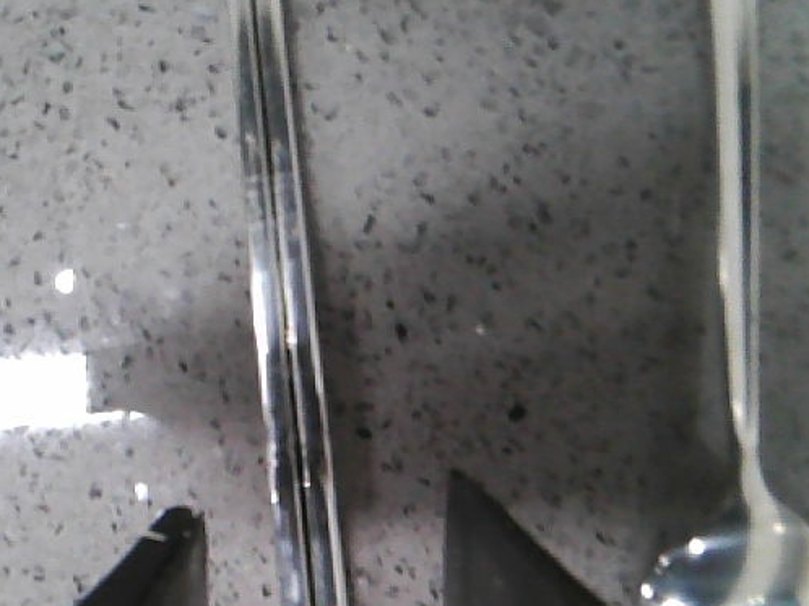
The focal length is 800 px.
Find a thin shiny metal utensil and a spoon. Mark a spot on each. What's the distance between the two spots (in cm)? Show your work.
Thin shiny metal utensil: pixel (314, 597), depth ≈ 16.0 cm
Spoon: pixel (736, 597), depth ≈ 15.5 cm
Gap across the image ≈ 8.1 cm
Depth gap = 16.0 - 15.5 = 0.5 cm
Distance = sqrt(gap across the image^2 + depth gap^2) = sqrt(8.1^2 + 0.5^2) = 8.1 cm
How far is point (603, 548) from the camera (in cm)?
15.8
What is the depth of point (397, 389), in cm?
15.2
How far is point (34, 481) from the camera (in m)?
0.156
